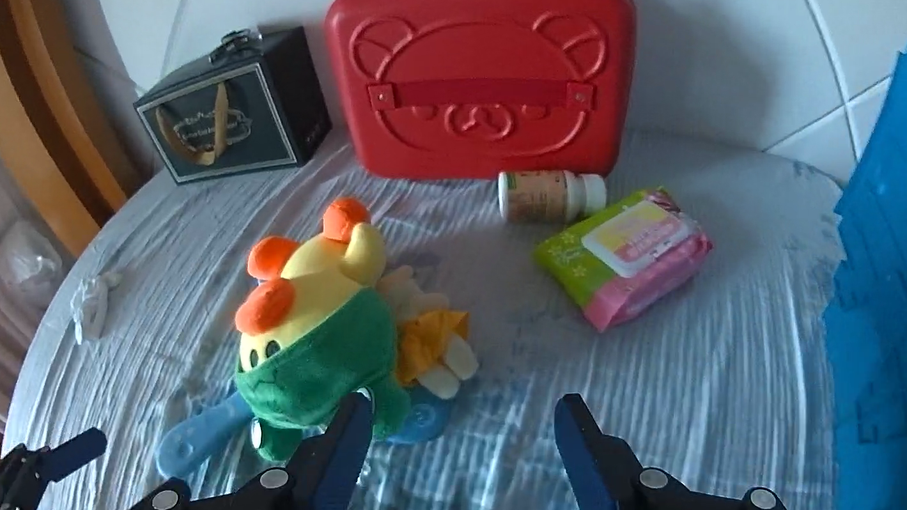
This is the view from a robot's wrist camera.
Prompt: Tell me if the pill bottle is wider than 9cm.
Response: no

